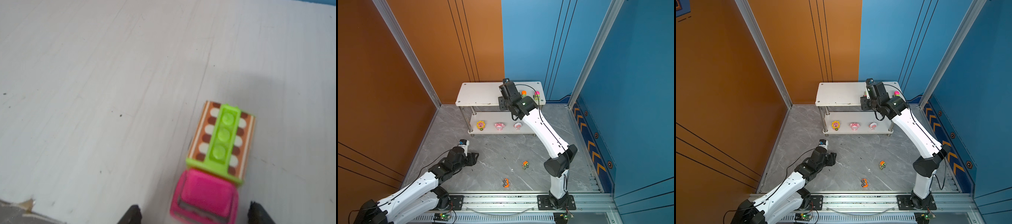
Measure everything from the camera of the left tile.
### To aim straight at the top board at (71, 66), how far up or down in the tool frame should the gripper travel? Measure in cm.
Up 4.1 centimeters

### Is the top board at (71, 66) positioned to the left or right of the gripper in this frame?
Left

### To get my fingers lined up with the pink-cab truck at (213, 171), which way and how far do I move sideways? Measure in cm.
Right 0.8 centimeters

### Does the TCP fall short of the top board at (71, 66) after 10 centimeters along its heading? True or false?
False

